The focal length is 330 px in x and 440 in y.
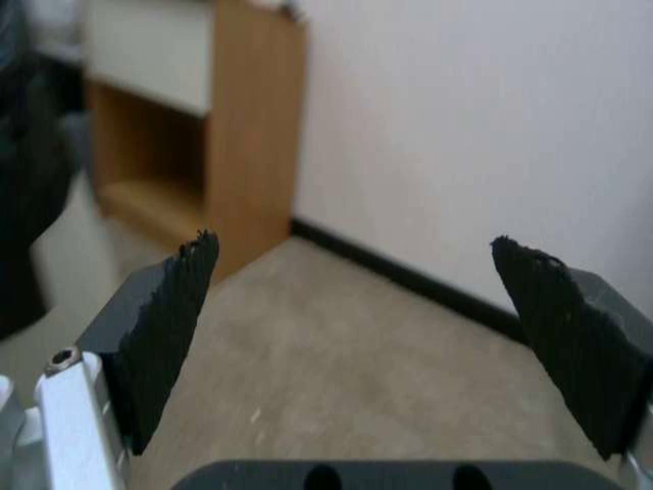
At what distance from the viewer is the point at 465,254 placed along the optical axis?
77.3 centimetres

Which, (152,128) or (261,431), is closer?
(261,431)

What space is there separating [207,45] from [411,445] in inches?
23.92

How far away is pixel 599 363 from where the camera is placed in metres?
0.078

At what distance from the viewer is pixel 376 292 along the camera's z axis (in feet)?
2.688

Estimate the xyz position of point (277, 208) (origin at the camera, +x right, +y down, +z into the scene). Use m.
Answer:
(-0.130, -0.072, 0.881)

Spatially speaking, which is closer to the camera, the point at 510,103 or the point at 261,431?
the point at 261,431

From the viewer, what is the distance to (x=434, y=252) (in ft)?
2.644

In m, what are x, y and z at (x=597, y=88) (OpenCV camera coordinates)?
(0.501, -0.217, 0.607)

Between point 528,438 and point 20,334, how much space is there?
67.6cm

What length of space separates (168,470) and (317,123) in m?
0.678

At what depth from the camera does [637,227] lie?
61.9 centimetres

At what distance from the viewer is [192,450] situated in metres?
0.434

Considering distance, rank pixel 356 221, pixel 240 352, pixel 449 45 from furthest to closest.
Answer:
pixel 356 221 > pixel 449 45 > pixel 240 352

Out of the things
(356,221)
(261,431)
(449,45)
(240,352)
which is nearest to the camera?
(261,431)

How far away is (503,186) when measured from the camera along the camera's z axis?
27.94 inches

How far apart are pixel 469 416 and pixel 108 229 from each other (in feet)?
2.845

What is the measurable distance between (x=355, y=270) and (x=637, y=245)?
578 mm

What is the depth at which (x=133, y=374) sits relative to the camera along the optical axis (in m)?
0.074

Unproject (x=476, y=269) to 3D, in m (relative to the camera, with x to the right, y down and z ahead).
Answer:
(0.349, 0.043, 0.769)

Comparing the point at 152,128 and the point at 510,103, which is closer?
the point at 510,103

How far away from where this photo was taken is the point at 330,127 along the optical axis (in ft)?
2.844

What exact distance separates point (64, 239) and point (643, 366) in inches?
12.81
